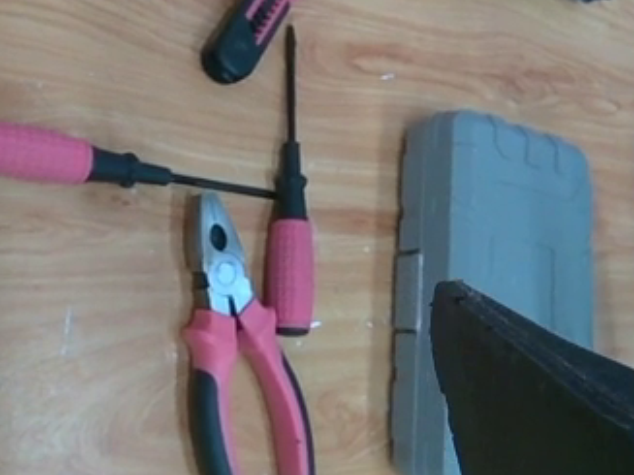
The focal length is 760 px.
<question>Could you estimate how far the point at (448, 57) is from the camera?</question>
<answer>approximately 478 millimeters</answer>
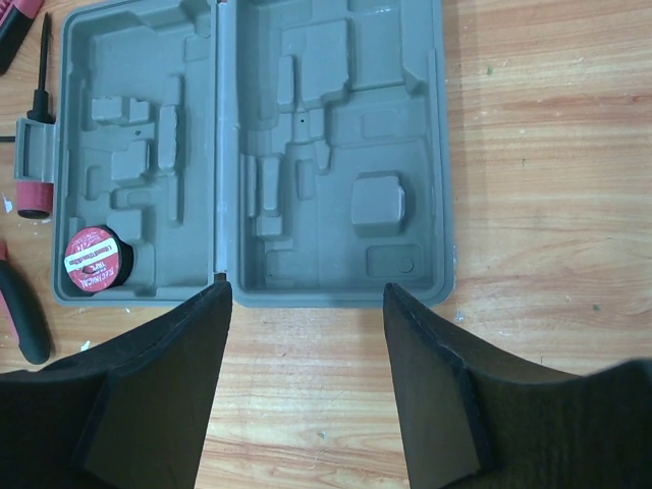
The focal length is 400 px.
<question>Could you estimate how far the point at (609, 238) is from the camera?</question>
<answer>approximately 194 millimeters</answer>
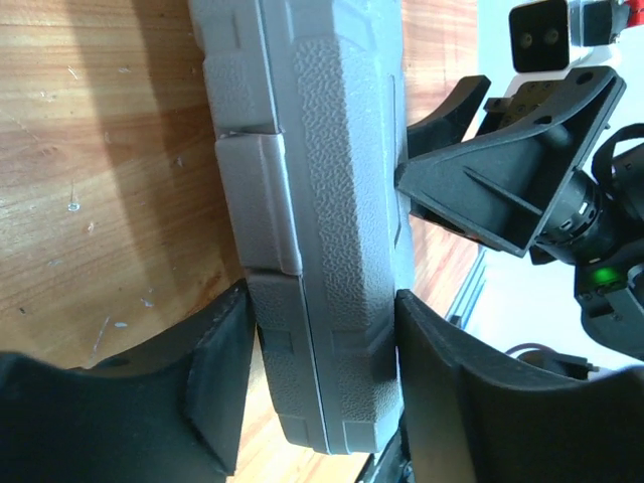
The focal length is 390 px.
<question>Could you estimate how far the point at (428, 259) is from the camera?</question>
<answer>approximately 401 millimeters</answer>
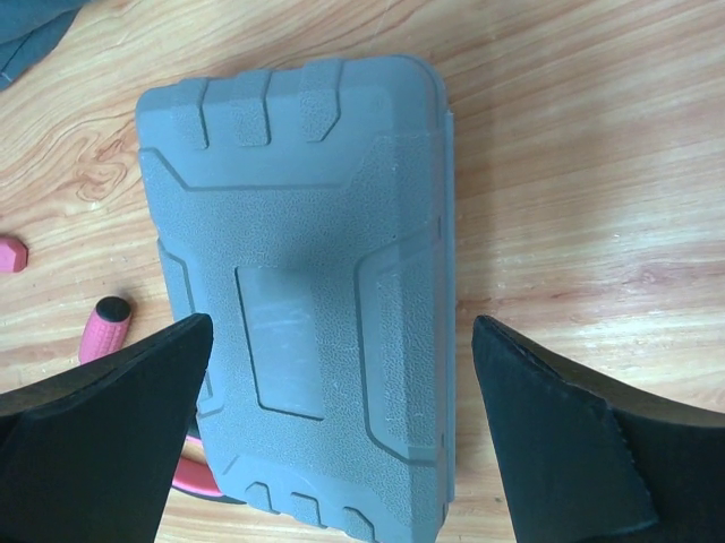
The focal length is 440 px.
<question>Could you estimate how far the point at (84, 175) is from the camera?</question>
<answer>approximately 250 millimeters</answer>
